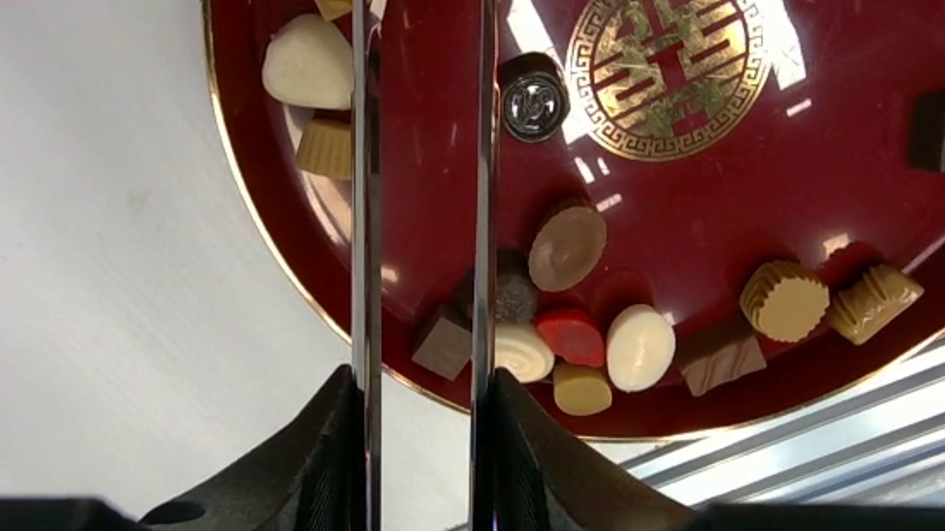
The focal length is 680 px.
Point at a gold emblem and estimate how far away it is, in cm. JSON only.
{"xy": [667, 64], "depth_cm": 23.0}
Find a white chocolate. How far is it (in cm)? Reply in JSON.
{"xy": [640, 341], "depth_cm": 26.6}
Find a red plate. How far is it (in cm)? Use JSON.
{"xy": [736, 143], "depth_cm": 24.3}
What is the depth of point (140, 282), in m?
0.276
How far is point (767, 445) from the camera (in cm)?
32.2
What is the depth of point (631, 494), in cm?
8.0
